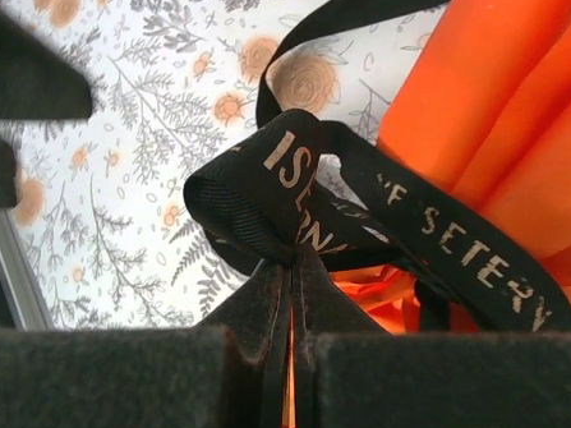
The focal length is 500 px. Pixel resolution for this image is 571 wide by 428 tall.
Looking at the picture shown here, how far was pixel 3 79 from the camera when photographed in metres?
0.14

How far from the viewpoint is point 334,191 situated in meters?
0.28

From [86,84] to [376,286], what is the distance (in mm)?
130

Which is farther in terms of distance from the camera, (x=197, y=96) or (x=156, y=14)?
(x=156, y=14)

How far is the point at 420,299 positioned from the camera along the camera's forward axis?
0.20m

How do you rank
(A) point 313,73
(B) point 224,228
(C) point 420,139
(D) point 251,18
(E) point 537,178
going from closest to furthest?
(B) point 224,228, (E) point 537,178, (C) point 420,139, (A) point 313,73, (D) point 251,18

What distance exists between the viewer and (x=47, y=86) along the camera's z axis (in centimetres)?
14.3

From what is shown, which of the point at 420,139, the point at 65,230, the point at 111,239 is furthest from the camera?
the point at 65,230

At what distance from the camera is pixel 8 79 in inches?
5.52

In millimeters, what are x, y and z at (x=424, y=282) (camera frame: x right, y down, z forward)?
(52, 26, 189)

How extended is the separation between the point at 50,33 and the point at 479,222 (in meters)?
0.44

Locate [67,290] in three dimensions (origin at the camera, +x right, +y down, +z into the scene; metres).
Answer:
(-0.164, 0.057, 0.385)

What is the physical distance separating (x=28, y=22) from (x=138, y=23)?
162 mm

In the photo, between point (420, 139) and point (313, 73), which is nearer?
point (420, 139)

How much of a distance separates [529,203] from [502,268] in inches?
0.93

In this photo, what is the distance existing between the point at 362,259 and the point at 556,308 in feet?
0.22

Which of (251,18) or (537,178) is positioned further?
(251,18)

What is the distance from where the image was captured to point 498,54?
17.5 centimetres

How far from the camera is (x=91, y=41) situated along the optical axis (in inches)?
16.75

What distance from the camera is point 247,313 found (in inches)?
3.58

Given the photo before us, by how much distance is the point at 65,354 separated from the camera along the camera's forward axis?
0.04m

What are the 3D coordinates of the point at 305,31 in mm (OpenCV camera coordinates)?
(12, -111, 299)

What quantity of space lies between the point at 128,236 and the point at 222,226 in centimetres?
25.8
